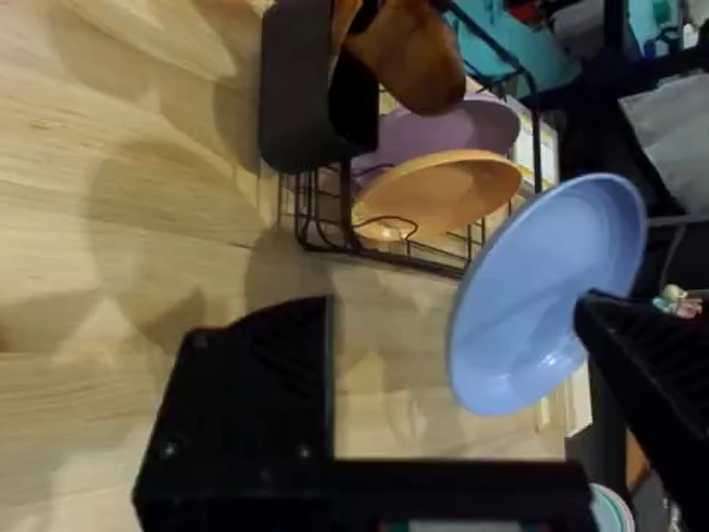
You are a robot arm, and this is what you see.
- camera to pixel 471,129 distance pls
In cm, please. Use a full sentence.
- From where the picture was taken, pixel 471,129 is about 55.2 cm away.
- What's the distance to pixel 443,158 from the camera position? In cm, please. Use a full sentence.
- Pixel 443,158 appears at a camera distance of 45.8 cm.
- Is pixel 49,256 more than 20 cm from where the picture was taken? Write 1 for yes and 0 for no.
- 1
